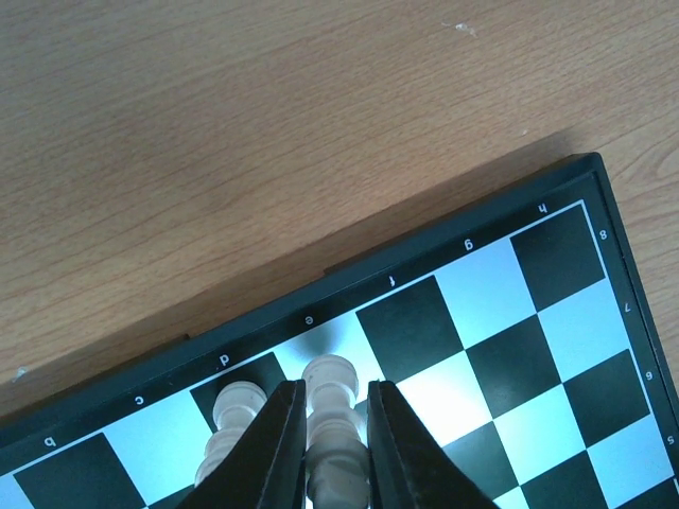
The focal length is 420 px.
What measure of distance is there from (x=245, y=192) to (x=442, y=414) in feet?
0.36

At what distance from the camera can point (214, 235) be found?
153 mm

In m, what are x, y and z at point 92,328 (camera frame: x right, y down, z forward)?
(-0.089, 0.026, 0.150)

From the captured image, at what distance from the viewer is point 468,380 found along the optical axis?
0.16 meters

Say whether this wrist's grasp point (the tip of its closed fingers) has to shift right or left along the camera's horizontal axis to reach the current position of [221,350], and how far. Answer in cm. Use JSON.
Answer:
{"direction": "left", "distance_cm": 4.0}

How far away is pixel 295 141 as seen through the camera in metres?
0.15

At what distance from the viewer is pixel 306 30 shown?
0.492 feet

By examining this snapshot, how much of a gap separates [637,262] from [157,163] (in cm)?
20.1

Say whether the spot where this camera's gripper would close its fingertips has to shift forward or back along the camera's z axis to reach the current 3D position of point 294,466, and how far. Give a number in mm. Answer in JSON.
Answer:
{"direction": "back", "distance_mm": 38}

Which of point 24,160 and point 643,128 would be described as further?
point 643,128

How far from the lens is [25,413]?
15.0cm

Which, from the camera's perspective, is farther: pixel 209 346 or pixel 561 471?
pixel 561 471

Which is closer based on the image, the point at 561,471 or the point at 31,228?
the point at 31,228

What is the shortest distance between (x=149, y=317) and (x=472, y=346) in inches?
4.75

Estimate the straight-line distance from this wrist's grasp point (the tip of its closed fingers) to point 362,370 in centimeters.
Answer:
5.5

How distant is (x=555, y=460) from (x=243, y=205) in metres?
0.16

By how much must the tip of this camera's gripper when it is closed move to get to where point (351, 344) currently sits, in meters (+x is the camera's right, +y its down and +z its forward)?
(0.005, -0.003, 0.052)

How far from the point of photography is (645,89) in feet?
0.56

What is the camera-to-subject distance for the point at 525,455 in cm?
16.3

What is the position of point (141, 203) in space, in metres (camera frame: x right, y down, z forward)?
(-0.070, -0.019, 0.148)

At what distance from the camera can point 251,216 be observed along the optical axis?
0.15 meters

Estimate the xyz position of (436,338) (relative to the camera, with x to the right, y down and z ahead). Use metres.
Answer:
(0.037, 0.030, 0.152)

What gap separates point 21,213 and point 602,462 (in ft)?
0.79

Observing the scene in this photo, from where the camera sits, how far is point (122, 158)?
146 mm

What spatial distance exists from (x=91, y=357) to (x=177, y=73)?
108 mm
